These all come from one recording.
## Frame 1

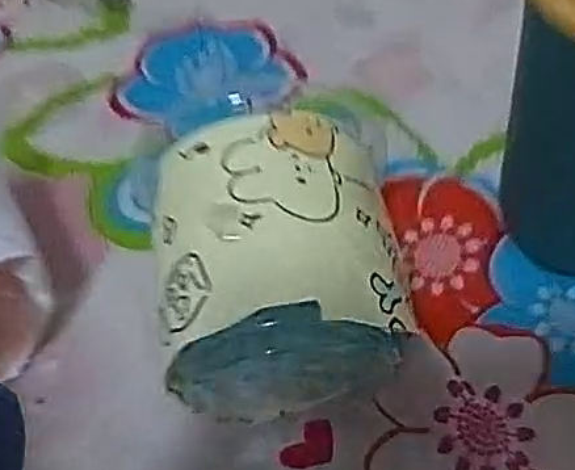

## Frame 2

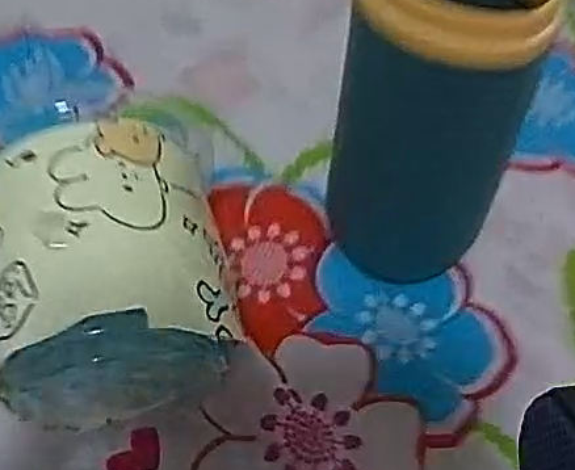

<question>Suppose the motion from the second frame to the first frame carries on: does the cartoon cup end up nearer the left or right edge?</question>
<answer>right</answer>
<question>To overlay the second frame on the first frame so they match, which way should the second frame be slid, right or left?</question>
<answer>right</answer>
